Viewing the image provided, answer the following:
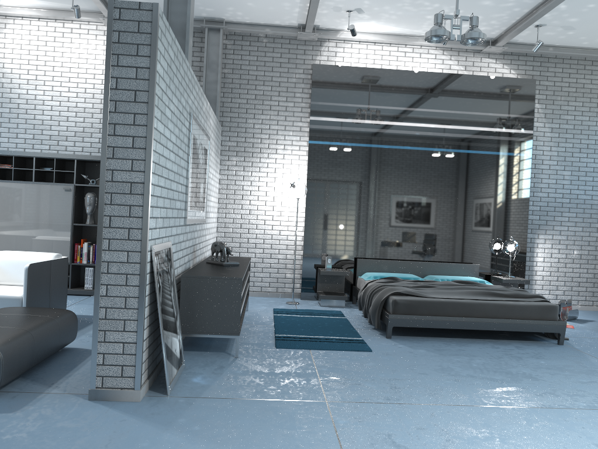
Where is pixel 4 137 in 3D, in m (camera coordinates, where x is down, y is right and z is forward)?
(-1.27, -4.28, 7.54)

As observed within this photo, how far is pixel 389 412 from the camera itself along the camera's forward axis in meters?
3.29

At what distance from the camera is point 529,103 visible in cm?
785

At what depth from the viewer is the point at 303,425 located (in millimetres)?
3019

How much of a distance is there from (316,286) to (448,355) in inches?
121

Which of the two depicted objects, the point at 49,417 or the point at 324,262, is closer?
the point at 49,417

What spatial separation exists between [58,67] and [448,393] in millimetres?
6941

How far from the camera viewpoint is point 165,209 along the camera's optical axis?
381cm

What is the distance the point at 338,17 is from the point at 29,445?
20.7ft

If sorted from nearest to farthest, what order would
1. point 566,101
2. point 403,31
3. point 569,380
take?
1. point 569,380
2. point 403,31
3. point 566,101

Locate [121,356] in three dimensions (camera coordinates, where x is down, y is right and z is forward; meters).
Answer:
(0.83, -1.12, 3.25)

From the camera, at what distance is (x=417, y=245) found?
7.78 m

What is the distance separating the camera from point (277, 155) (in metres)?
7.78

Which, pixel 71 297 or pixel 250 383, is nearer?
pixel 250 383

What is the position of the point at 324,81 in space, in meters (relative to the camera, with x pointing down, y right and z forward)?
(-2.11, 0.37, 7.66)

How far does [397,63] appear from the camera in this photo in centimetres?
788

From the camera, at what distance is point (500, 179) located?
25.7 feet

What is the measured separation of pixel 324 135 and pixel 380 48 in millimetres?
1608

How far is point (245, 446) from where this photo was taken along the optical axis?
2696 mm

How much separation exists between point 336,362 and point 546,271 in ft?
16.7

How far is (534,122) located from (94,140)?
6662 mm

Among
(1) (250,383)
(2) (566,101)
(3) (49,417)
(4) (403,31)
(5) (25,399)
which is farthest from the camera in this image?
(2) (566,101)
